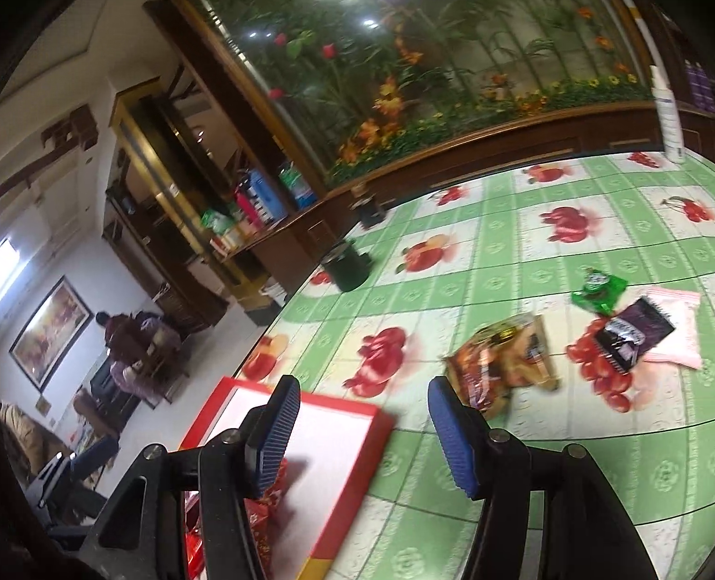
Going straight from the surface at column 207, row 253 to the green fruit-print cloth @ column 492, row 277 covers 90.7 inches.
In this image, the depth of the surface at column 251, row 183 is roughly 62.5 inches.
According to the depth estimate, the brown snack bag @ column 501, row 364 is 6.1 inches from the camera.
